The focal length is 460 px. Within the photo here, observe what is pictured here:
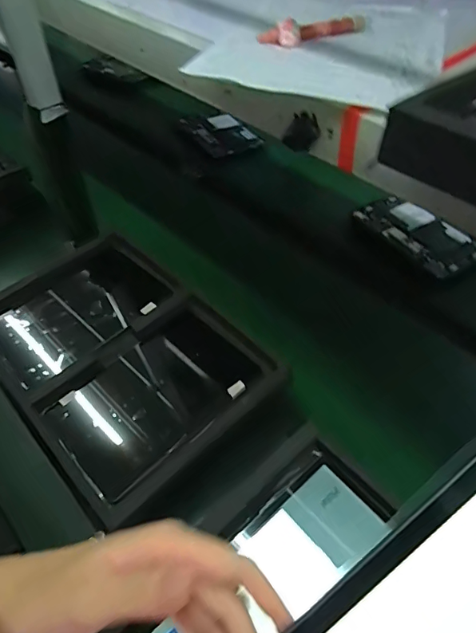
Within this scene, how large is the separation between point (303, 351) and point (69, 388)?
0.369 metres

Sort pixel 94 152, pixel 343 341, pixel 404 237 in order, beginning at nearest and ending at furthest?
1. pixel 343 341
2. pixel 404 237
3. pixel 94 152

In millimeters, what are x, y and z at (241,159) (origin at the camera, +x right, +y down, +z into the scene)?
(9, -404, 1183)

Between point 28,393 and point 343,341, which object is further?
point 343,341

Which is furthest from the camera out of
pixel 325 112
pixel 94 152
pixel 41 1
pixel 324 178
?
pixel 94 152

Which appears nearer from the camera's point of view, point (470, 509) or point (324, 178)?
point (470, 509)

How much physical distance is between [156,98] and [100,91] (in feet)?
0.663

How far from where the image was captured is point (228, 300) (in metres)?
0.743

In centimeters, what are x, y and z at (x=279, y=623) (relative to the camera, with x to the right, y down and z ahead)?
(1.8, 13.5, 20.2)

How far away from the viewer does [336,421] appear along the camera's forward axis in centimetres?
75.0

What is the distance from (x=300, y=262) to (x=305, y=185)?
40.0cm

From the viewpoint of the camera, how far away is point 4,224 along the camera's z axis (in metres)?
0.913

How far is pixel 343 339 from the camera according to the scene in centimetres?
77.2

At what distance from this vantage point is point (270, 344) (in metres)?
0.761

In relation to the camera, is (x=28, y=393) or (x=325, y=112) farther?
(x=28, y=393)

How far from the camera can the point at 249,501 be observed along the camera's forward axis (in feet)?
1.581

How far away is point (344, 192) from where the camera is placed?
1057 millimetres

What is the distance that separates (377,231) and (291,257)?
0.334 metres

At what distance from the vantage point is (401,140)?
0.281 m

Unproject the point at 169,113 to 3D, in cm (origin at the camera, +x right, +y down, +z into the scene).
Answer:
(-22.7, -67.5, 153.2)

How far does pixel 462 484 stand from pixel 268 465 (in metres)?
0.326

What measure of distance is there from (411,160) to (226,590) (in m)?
0.256

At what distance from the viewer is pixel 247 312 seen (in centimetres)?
75.2
